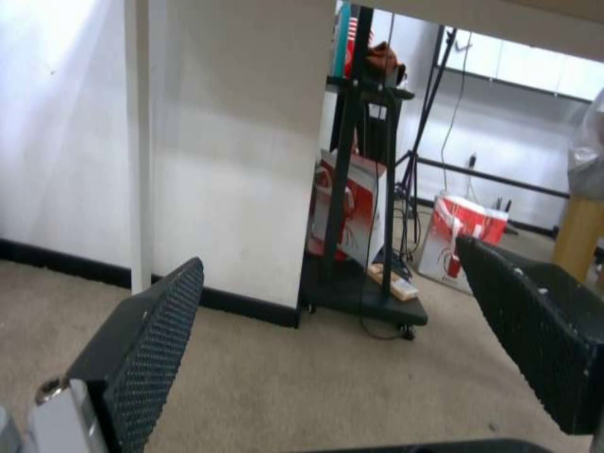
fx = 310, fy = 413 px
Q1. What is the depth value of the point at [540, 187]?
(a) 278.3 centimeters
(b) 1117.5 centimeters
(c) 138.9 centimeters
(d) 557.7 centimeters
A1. a

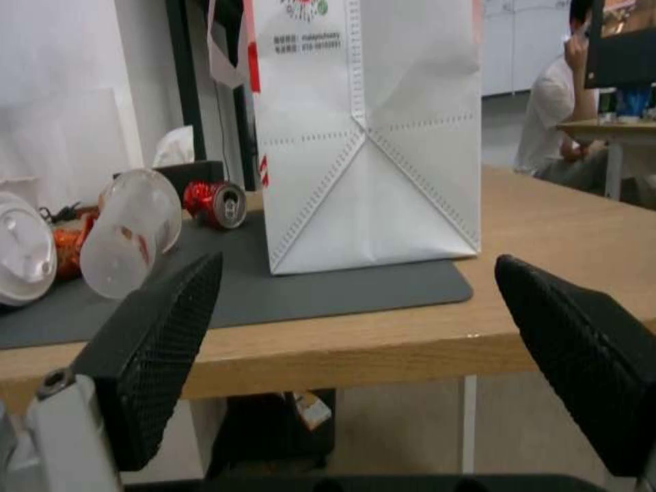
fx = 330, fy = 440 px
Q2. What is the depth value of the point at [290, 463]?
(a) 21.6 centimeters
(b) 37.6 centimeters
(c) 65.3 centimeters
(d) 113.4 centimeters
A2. d

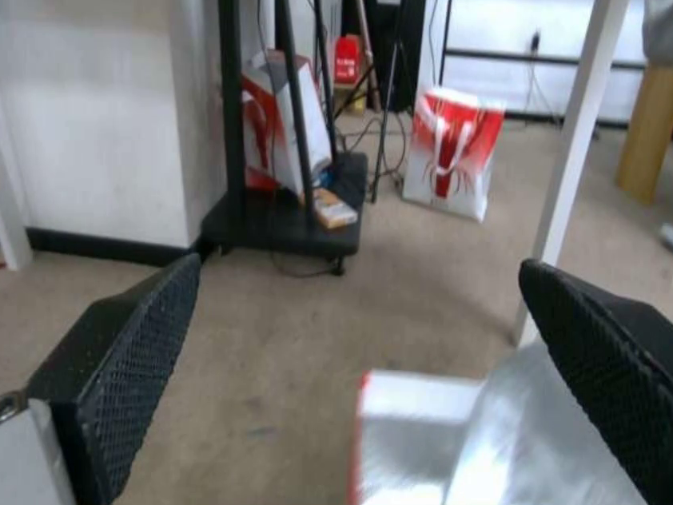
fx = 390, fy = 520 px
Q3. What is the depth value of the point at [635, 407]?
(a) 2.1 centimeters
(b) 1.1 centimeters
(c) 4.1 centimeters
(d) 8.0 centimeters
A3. d

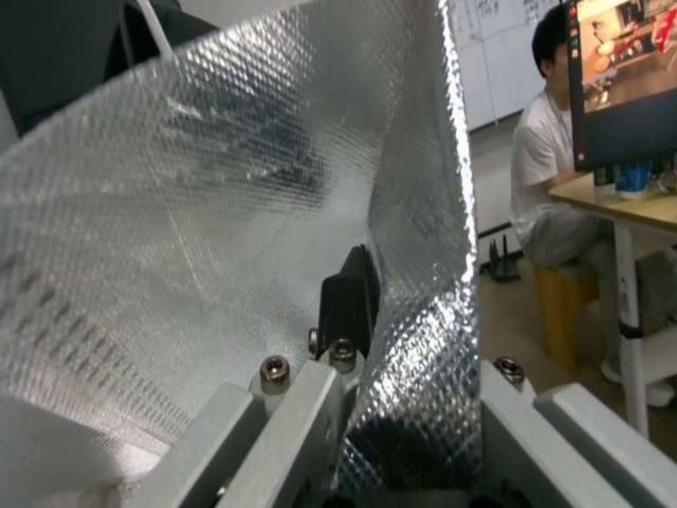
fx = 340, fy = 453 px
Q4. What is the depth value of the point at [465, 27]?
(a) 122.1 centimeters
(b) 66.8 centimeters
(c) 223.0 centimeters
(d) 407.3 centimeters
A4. c

